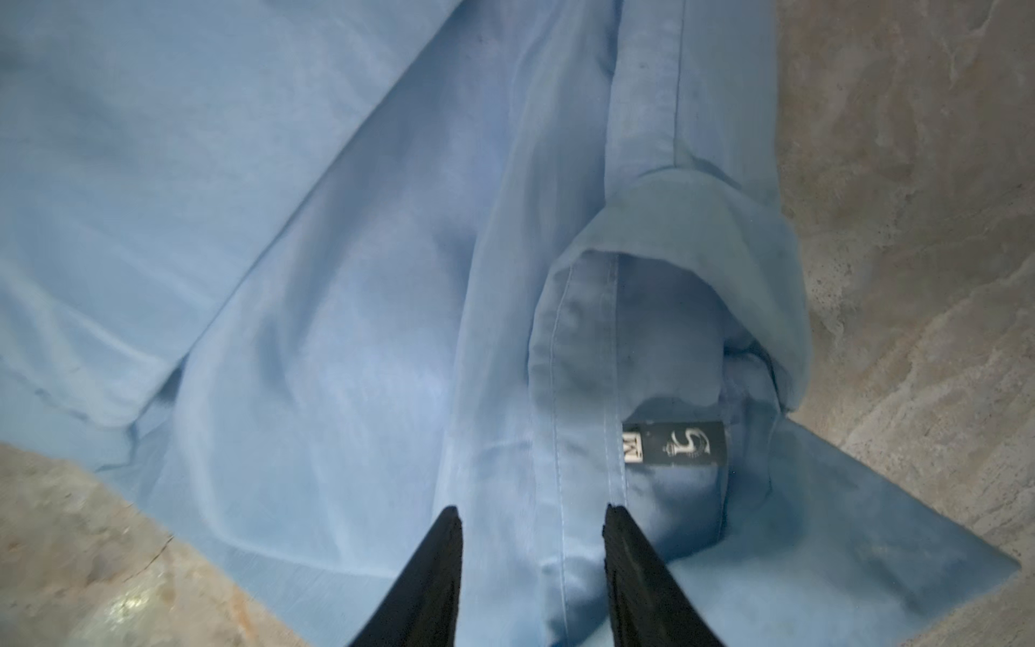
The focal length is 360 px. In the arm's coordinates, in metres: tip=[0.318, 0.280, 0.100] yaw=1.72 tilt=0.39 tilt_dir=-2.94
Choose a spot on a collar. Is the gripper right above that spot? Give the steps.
Collar: at (699, 235)
Where the gripper would land: (528, 454)
Error right in the image: about 0.053 m
Error up in the image: about 0.073 m
Image right, in the arm's axes = (cos(yaw), sin(yaw)) = (cos(1.72), sin(1.72)) = (-0.149, 0.989)
Image up, in the arm's axes = (-sin(yaw), cos(yaw)) = (-0.989, -0.149)
Move = error right * image right + error up * image up = 0.053 * (-0.149, 0.989) + 0.073 * (-0.989, -0.149) = (-0.080, 0.042) m
New position = tip + move = (0.318, 0.280) + (-0.080, 0.042) = (0.238, 0.322) m
Length of the move = sqrt((-0.080)^2 + 0.042^2) = 0.090 m
Lined up (within 0.02 m)? 0.090 >= 0.02, so no
